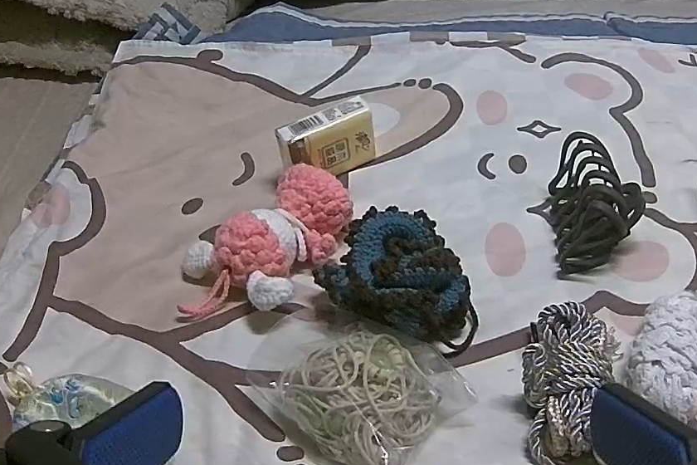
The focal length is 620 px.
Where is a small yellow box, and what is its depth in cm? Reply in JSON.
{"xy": [334, 138], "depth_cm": 47.3}
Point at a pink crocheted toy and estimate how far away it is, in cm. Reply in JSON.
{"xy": [260, 247], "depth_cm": 38.5}
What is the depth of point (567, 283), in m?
0.39
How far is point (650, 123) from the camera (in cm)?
51.8
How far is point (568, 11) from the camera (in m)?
0.72
